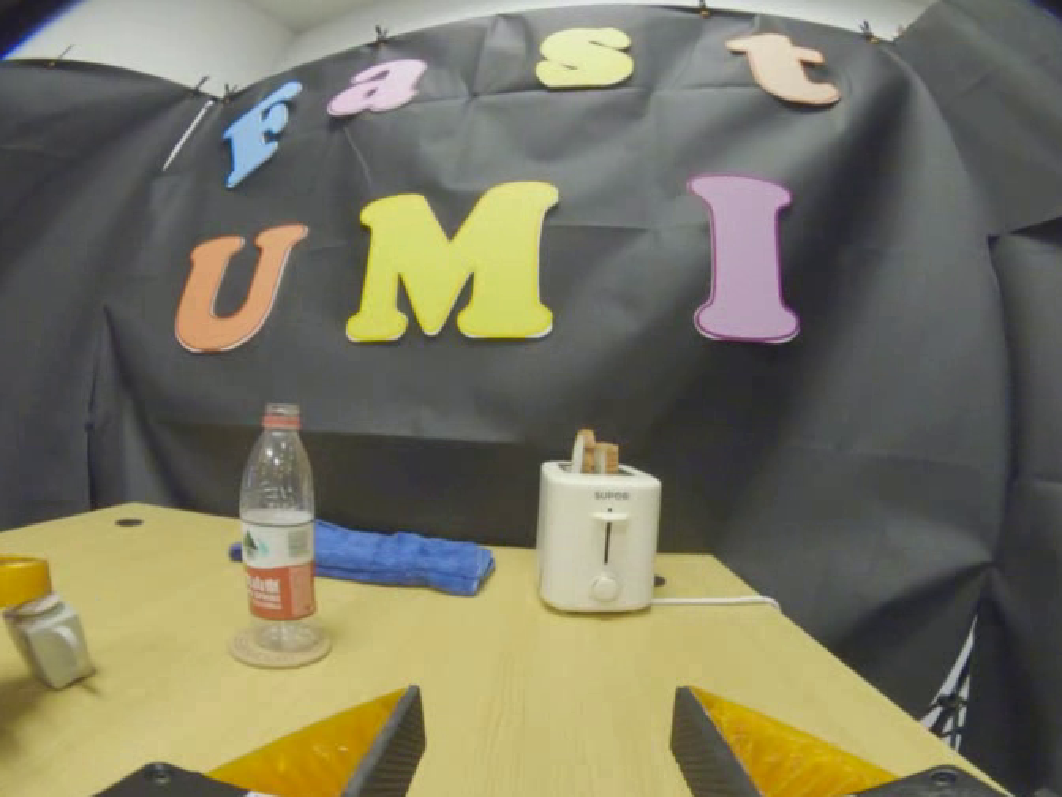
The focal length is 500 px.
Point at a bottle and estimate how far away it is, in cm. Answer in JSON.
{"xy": [278, 525], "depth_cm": 36.1}
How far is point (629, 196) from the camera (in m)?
0.686
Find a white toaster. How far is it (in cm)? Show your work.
Pixel: (599, 535)
Opposite edges: (536, 533), (656, 542)
Apparent span = sqrt((656 - 536)^2 + (542 - 533)^2) = 120 px
Actual span: about 13.0 cm
Depth = focal length * actual span / apparent span = 500 * 13.0 / 120 = 54.2 cm
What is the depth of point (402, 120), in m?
0.735
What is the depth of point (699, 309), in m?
0.673
